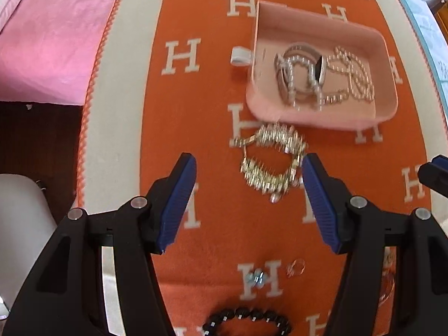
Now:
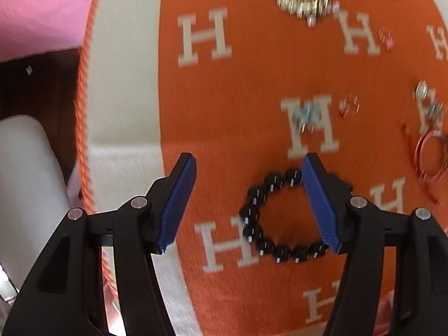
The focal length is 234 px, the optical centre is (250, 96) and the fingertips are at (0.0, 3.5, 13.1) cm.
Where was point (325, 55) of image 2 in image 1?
[283, 227]
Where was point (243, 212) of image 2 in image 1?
[205, 327]
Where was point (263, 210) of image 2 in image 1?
[219, 327]
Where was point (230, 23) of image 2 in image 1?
[200, 197]
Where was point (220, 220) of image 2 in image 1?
[190, 327]
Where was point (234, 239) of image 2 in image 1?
out of view
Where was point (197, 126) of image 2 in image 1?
[172, 274]
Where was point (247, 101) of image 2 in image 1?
[211, 263]
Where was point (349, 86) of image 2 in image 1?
[302, 249]
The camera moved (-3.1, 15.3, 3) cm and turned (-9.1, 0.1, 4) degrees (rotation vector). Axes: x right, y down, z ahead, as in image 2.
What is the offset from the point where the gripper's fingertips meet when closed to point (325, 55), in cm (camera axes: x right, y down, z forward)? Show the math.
Match in image 1: (283, 227)
Lens distortion: too large to triangulate
Depth by eye ≈ 23.5 cm
Right of the camera ≈ 7.9 cm
Down from the camera ≈ -4.2 cm
From the fingertips = (right, down, depth) - fingertips = (7.9, -4.2, 23.5) - (0.0, 3.5, 13.1) = (7.9, -7.7, 10.4) cm
If I closed now, would that point be between the fingertips? no
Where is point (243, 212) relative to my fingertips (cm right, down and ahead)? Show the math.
Match in image 1: (205, 327)
Lens distortion: too large to triangulate
Depth by eye ≈ 17.7 cm
Right of the camera ≈ -0.6 cm
Down from the camera ≈ 9.7 cm
From the fingertips = (right, down, depth) - fingertips = (-0.6, 9.7, 17.7) - (0.0, 3.5, 13.1) = (-0.6, 6.2, 4.6) cm
If I closed now, would that point be between the fingertips? no
